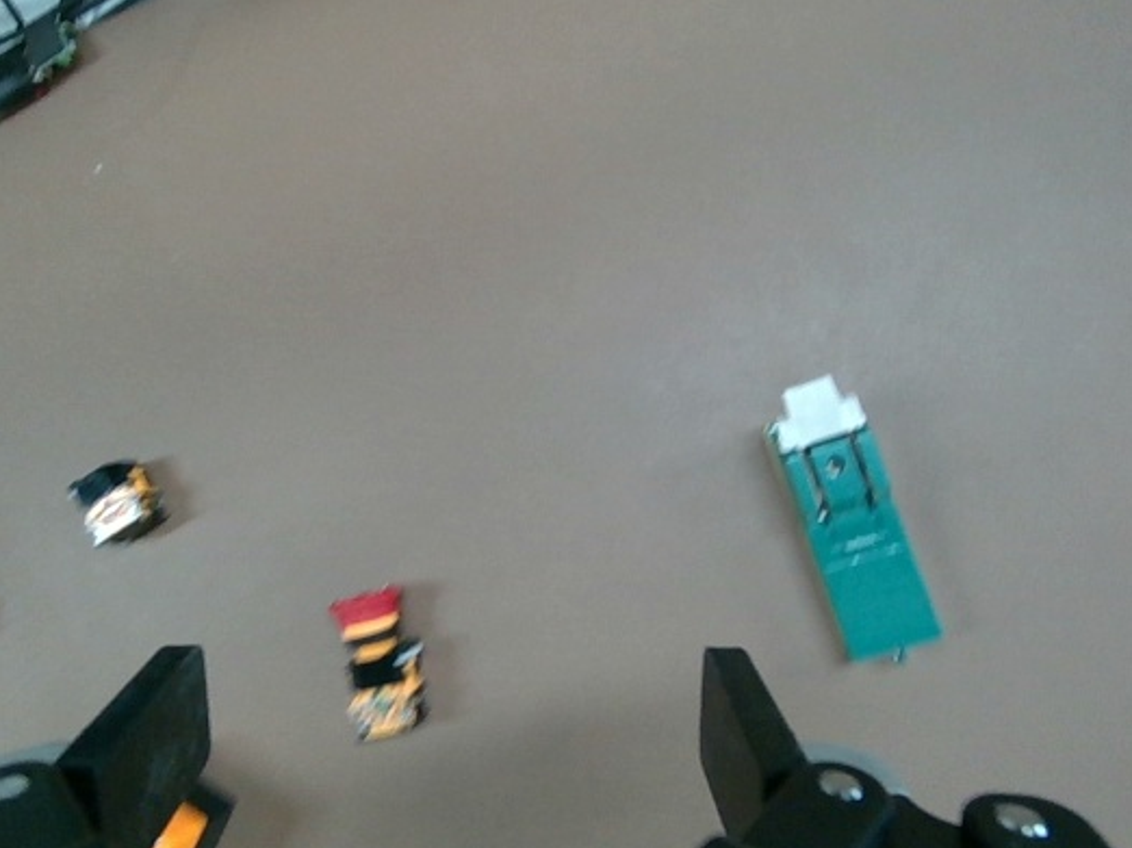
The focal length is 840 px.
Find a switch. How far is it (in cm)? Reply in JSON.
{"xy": [859, 519], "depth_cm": 39.3}
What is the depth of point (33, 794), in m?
0.103
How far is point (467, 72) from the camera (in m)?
0.505
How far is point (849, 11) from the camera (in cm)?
45.8
